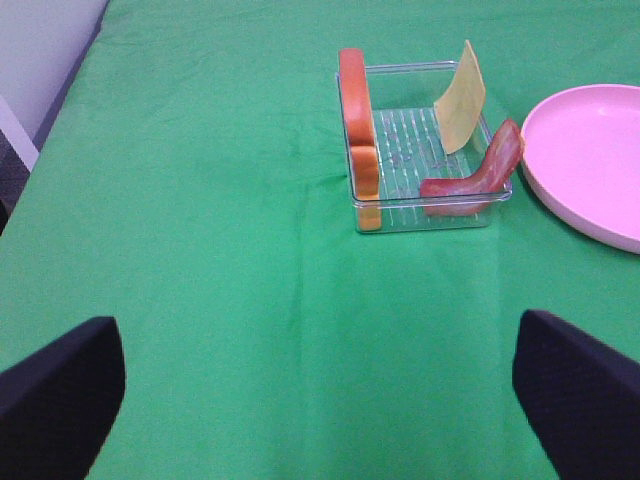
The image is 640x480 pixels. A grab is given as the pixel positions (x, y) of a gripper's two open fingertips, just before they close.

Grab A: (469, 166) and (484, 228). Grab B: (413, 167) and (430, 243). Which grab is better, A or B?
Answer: B

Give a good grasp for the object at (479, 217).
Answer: [[416, 175], [428, 233]]

